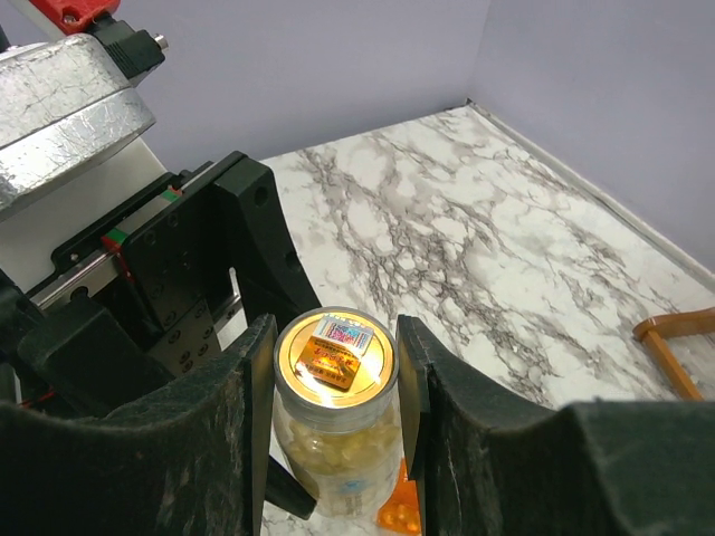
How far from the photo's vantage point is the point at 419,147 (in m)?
0.755

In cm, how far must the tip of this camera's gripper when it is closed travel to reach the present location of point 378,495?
7.0

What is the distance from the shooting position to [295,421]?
13.7cm

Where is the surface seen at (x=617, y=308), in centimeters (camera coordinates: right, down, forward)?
(32.6, 4.9, 55.2)

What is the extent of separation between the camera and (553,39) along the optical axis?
2.295 ft

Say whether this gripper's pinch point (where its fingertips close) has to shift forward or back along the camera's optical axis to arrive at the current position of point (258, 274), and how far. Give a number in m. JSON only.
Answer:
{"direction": "forward", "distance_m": 0.033}

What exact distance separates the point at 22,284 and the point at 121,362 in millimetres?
36

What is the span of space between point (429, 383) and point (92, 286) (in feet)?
0.359

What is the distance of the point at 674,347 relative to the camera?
518 mm

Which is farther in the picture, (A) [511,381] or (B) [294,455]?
(A) [511,381]

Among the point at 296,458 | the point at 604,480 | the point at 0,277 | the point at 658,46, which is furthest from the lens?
the point at 658,46

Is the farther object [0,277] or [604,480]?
[0,277]

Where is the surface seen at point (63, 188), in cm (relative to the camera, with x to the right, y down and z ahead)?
(-8.6, -2.4, 12.7)

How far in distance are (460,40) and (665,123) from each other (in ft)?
1.240

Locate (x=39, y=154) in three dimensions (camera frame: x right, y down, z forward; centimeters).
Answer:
(-6.5, -2.3, 8.8)

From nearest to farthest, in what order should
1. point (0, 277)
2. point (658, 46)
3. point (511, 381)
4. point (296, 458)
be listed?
point (0, 277) → point (296, 458) → point (511, 381) → point (658, 46)

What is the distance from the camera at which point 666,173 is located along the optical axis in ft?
2.037

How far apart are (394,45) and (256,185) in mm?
677

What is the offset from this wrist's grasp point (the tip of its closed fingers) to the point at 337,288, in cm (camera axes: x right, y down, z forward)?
(-2.0, 0.5, 39.5)

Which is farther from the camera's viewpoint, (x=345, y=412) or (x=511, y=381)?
(x=511, y=381)

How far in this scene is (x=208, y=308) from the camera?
0.642ft

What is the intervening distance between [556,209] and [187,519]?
27.57 inches

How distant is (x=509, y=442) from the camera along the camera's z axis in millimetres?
47

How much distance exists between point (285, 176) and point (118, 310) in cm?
54.3

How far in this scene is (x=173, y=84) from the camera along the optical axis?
597 millimetres

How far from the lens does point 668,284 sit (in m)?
0.586

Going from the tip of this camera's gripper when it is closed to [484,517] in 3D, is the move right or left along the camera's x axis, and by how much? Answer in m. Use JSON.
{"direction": "right", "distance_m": 0.025}
